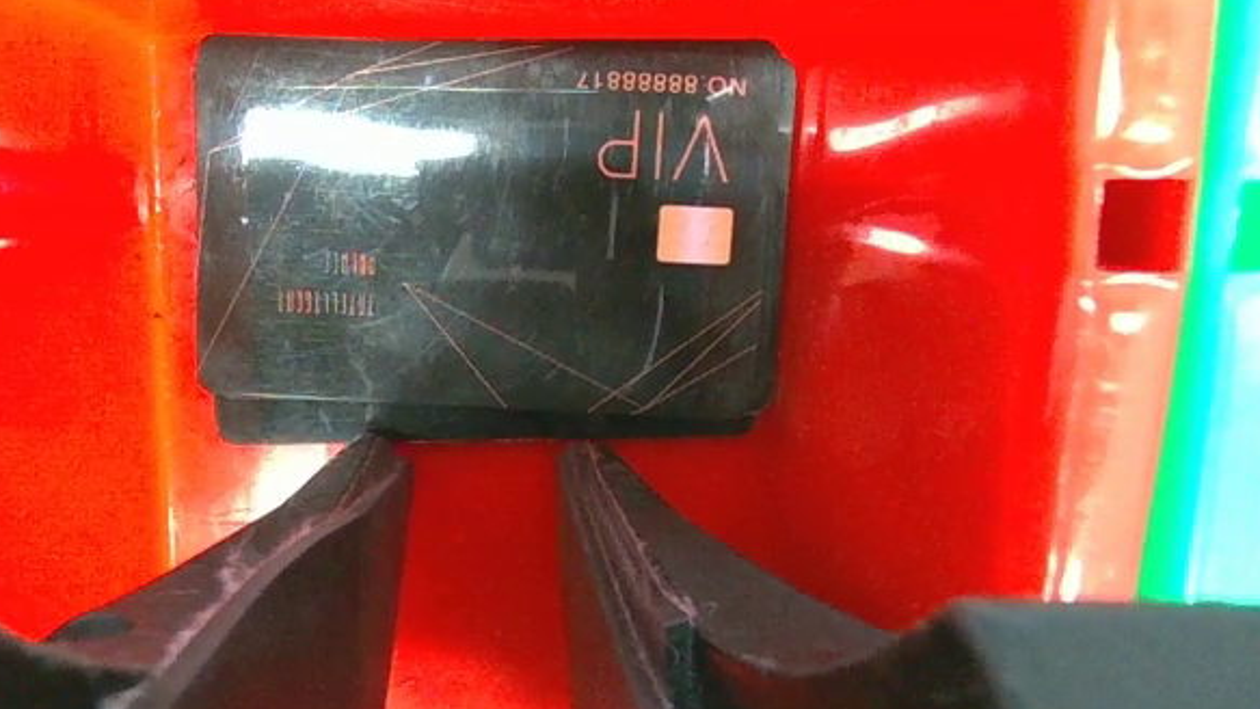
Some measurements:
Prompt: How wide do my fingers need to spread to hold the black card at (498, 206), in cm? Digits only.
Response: 5.3

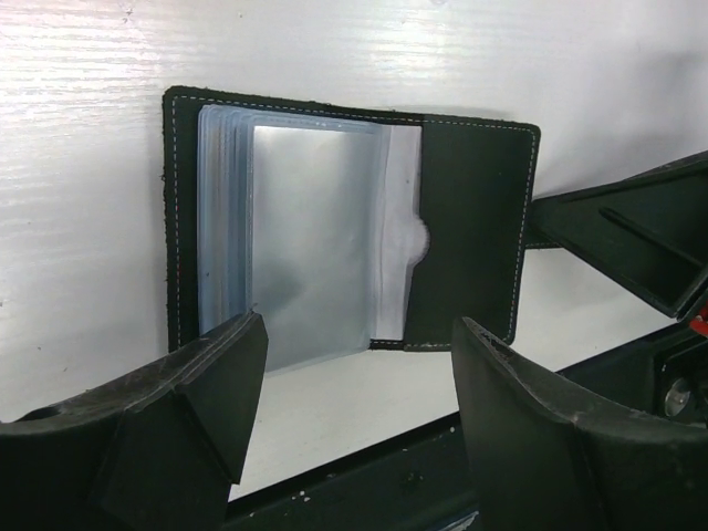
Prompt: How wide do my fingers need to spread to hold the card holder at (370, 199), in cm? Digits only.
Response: 10.3

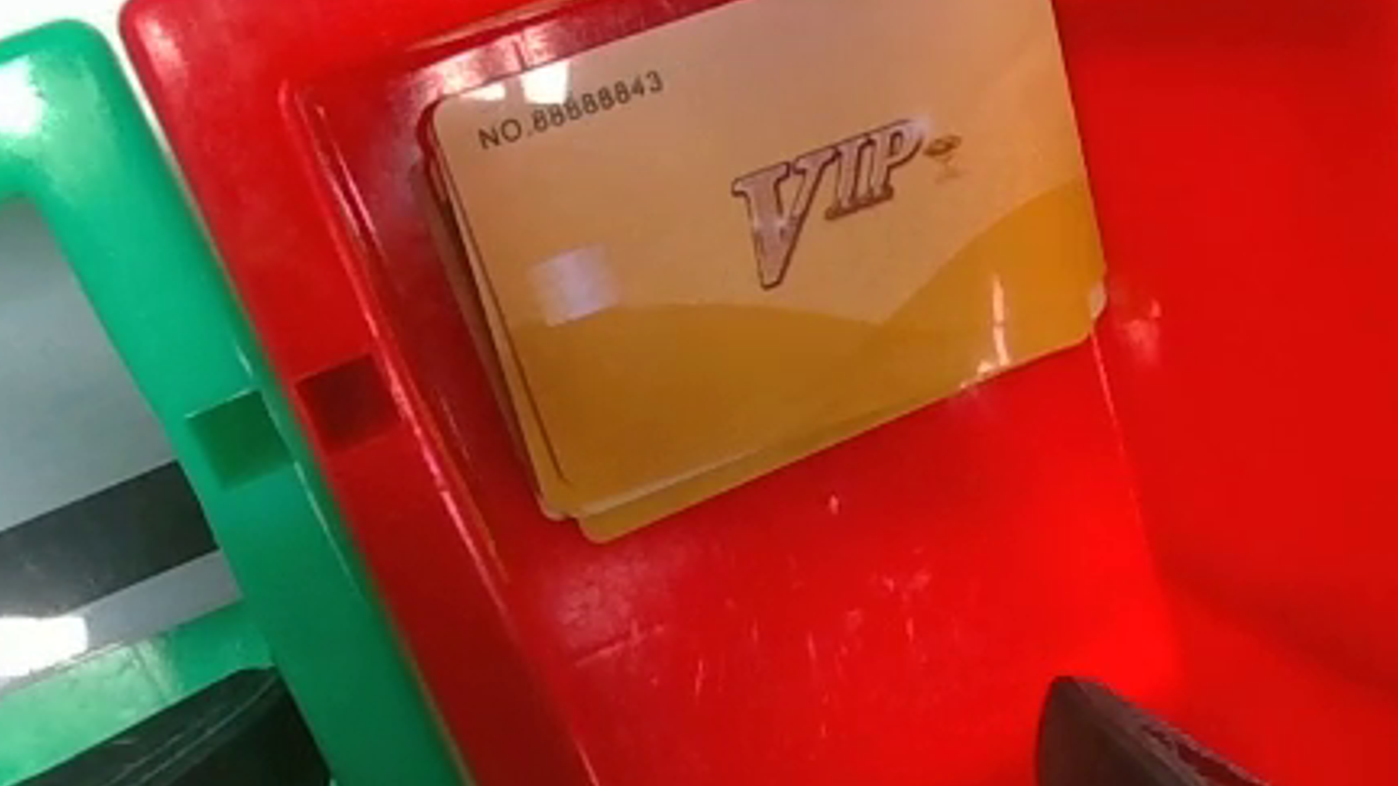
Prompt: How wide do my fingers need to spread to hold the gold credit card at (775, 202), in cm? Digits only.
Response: 5.6

